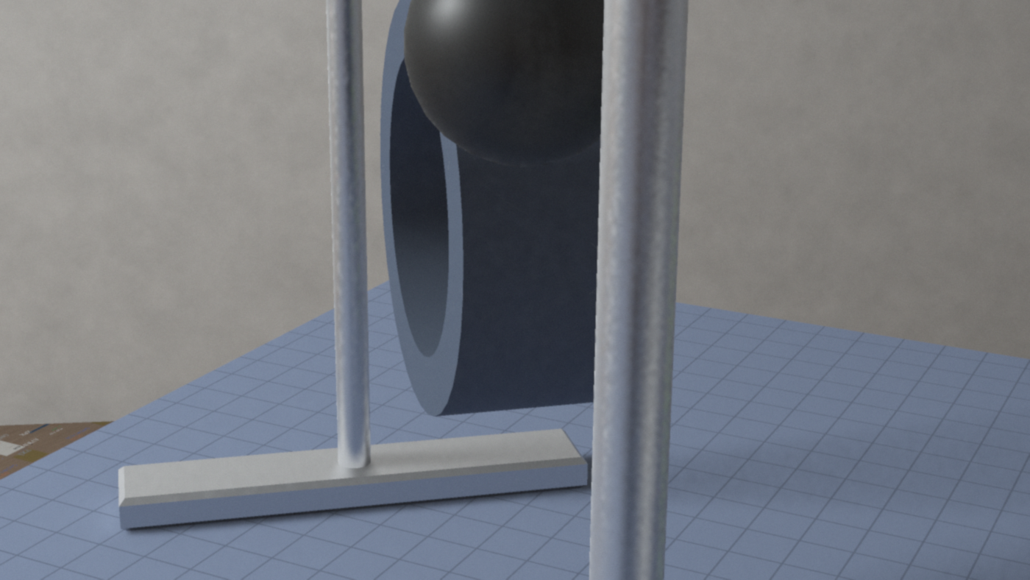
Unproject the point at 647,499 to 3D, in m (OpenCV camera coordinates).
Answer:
(0.019, 0.030, 0.235)

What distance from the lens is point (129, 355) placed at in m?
2.694

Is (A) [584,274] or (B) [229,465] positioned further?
(B) [229,465]

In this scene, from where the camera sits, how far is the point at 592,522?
24.1 cm

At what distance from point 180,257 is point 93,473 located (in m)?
2.115

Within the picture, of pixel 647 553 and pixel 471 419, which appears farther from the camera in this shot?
pixel 471 419

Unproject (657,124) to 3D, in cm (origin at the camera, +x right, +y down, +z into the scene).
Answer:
(1.9, -2.2, 21.8)

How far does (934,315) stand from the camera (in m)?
2.855

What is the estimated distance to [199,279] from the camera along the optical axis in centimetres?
266.9

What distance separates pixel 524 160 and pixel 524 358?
10.0cm

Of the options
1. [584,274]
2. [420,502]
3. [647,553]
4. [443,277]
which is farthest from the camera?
[420,502]

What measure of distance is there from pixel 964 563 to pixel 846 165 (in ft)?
7.501

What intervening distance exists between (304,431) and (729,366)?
0.615ft

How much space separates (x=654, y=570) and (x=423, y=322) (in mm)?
198

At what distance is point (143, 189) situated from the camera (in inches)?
102.83

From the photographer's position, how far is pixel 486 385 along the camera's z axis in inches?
14.99

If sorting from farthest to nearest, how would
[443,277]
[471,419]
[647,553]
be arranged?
[471,419] > [443,277] > [647,553]

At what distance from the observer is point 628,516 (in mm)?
236

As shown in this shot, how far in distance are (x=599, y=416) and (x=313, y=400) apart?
1.395 ft

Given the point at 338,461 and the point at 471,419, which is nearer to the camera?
the point at 338,461

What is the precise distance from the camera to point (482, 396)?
386 mm

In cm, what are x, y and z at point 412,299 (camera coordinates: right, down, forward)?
(-2.8, 0.3, 43.6)

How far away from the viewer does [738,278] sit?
2.787 metres
